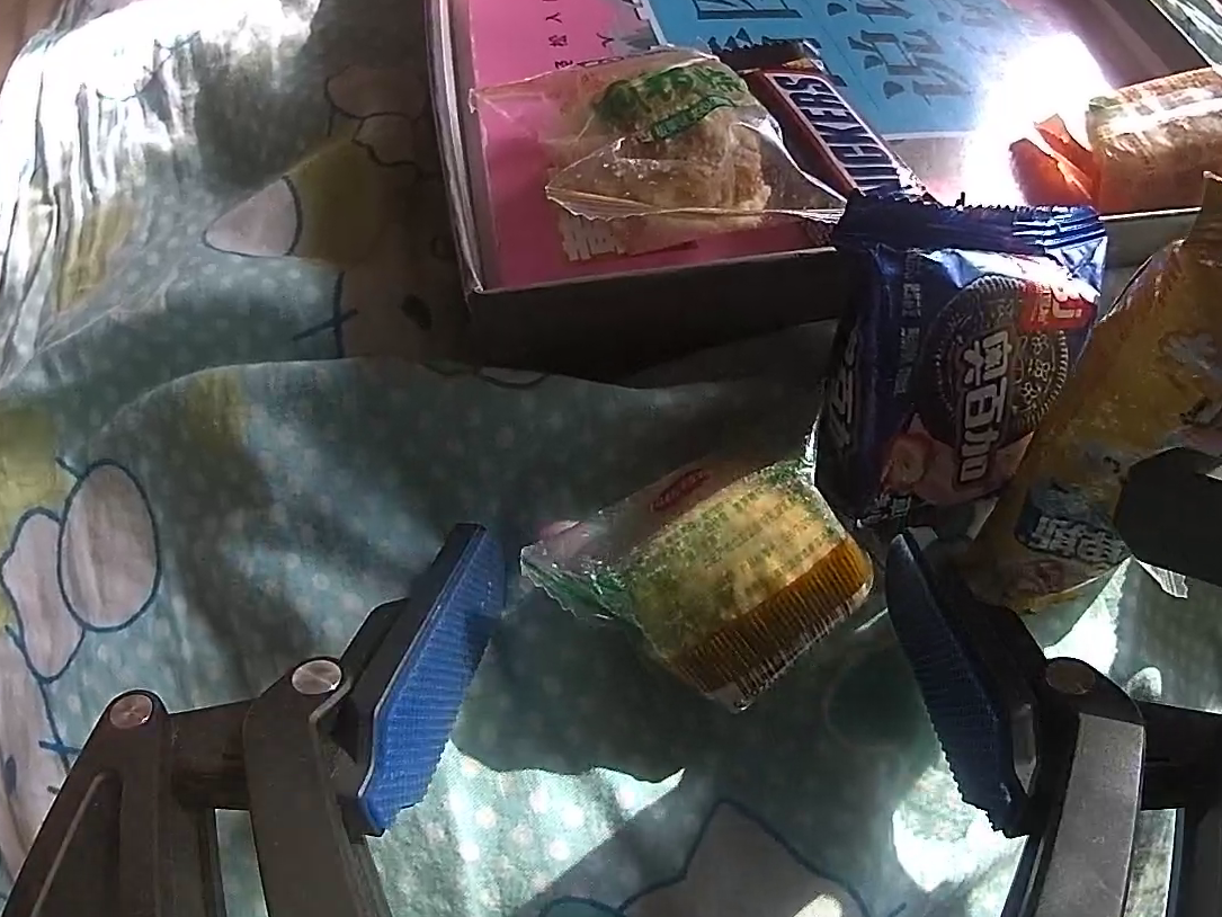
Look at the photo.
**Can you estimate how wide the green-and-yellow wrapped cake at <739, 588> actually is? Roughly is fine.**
Around 36 mm

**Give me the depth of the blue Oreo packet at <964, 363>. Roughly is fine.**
Around 116 mm

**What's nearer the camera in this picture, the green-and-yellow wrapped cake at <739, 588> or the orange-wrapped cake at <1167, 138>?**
The green-and-yellow wrapped cake

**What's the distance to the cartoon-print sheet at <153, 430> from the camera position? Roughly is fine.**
Around 103 mm

